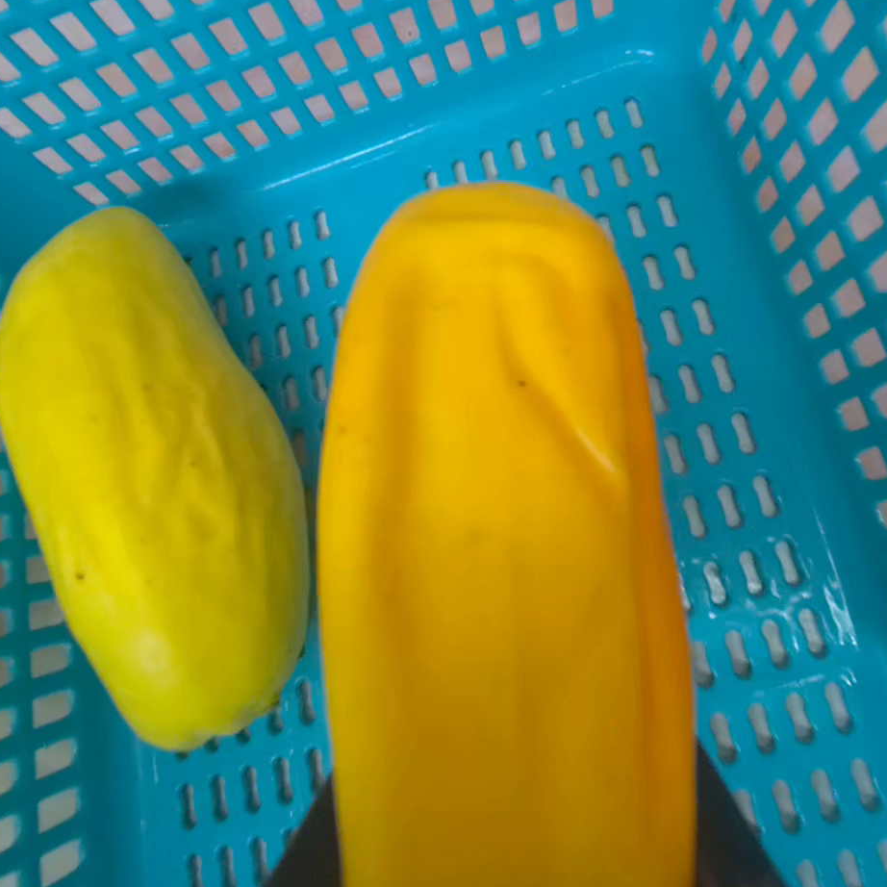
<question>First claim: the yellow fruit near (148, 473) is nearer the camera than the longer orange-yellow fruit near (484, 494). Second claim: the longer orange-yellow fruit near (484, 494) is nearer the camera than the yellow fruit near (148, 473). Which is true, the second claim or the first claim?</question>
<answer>the second claim</answer>
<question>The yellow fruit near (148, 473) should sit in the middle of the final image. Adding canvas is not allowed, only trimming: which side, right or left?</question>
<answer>right</answer>
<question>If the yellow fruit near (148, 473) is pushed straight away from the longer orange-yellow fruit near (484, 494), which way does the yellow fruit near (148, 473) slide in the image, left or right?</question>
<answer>left</answer>
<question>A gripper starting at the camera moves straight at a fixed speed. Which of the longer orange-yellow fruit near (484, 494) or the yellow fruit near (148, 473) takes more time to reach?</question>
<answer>the yellow fruit</answer>
